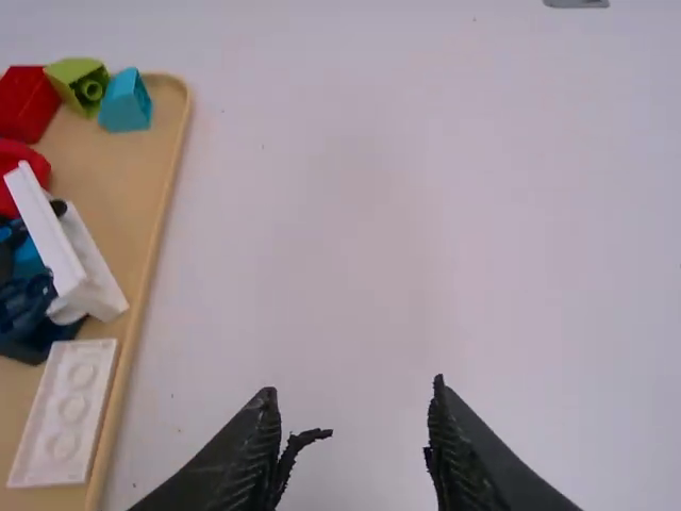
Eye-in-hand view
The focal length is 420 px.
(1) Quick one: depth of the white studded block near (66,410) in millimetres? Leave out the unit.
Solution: 196
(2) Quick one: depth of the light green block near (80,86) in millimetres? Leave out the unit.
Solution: 300
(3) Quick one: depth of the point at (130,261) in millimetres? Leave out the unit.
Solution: 250
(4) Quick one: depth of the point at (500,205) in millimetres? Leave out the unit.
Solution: 277
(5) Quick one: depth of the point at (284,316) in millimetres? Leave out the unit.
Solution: 234
